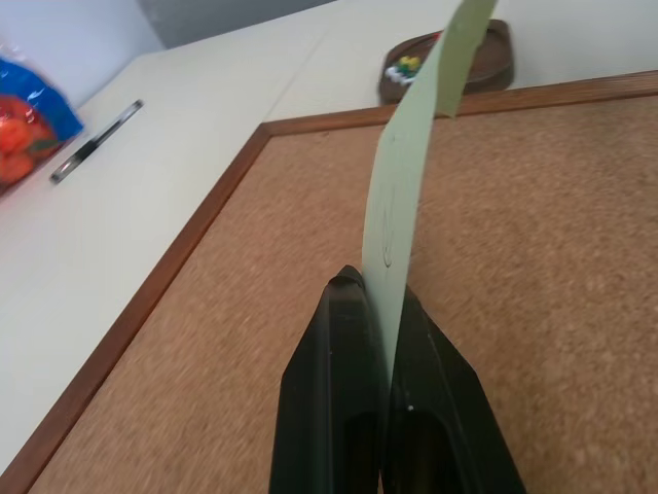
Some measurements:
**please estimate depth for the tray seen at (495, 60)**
25.9 centimetres

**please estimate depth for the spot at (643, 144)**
16.9 centimetres

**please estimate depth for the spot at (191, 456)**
14.6 centimetres

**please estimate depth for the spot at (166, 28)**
73.0 centimetres

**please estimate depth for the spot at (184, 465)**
14.5 centimetres

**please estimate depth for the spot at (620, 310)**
12.7 centimetres

